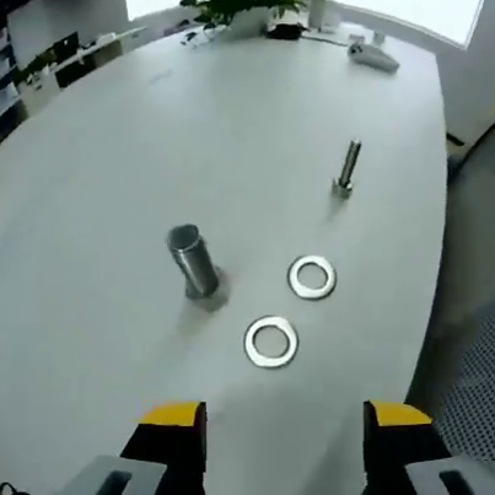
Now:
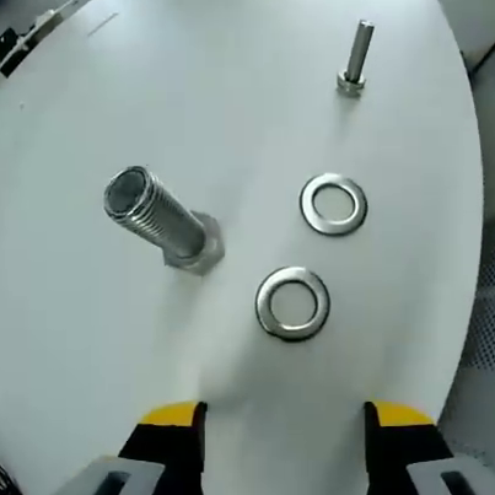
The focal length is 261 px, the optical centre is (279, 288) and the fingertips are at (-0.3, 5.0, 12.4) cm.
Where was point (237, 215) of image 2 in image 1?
[242, 274]
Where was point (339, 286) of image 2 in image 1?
[308, 336]
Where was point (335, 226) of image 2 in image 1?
[311, 293]
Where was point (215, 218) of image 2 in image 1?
[225, 273]
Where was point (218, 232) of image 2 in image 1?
[226, 283]
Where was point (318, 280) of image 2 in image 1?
[293, 329]
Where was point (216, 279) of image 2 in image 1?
[219, 315]
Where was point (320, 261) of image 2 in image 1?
[296, 316]
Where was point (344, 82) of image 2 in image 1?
[337, 186]
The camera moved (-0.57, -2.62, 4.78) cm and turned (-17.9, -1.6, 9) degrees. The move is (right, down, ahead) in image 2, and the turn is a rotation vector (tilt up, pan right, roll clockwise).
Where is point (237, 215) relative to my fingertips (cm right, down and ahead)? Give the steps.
Same point in image 1: (242, 274)
Lens distortion: too large to triangulate
Depth ≈ 13.5 cm
Right of the camera = (x − centre x) × depth / focal length = (237 − 279) × 13.5 / 261 = -2.2 cm
Down from the camera = (y − centre y) × depth / focal length = (215 − 288) × 13.5 / 261 = -3.8 cm
From the fingertips = (right, down, depth) − fingertips = (-2.2, -3.8, 13.5) − (-0.3, 5.0, 12.4) = (-1.9, -8.8, 1.1) cm
Between the fingers? no
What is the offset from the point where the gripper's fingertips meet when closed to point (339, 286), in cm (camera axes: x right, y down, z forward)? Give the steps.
Same point in image 1: (308, 336)
Lens distortion: small
With the camera's turn undone = (308, 336) rotated by (17.9, 1.6, -9) degrees = (316, 248)
Disparity in y = 248 − 286 = -38 px
Pixels from centre = 248 − 288 = -40 px
Depth = (focal length × move down − pixels from centre × move ahead) / disparity = (261 × (-2.62) − (-40) × 4.78) / (-38) = (-683.82 − (-191.2)) / (-38) = -492.62 / (-38) = 13.0 cm
Right of the camera = (x − centre x) × depth / focal length = (339 − 279) × 13.0 / 261 = 3.0 cm
Down from the camera = (y − centre y) × depth / focal length = (286 − 288) × 13.0 / 261 = -0.1 cm
From the fingertips = (right, down, depth) − fingertips = (3.0, -0.1, 13.0) − (-0.3, 5.0, 12.4) = (3.3, -5.1, 0.6) cm
Between the fingers? no
